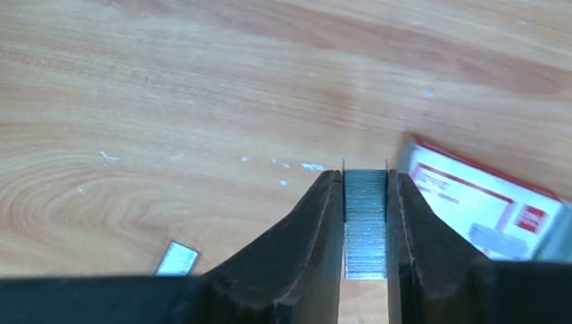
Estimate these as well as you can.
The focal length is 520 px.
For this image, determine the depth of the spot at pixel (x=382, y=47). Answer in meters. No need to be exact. 0.19 m or so.
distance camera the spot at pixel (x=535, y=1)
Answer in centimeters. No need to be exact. Estimated at 18 cm.
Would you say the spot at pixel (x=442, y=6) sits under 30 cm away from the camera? Yes.
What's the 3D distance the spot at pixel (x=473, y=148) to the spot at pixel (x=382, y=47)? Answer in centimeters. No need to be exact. roughly 6 cm
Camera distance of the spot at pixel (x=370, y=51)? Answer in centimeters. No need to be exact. The spot at pixel (x=370, y=51) sits about 19 cm away.
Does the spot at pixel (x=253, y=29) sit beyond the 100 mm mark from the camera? Yes.
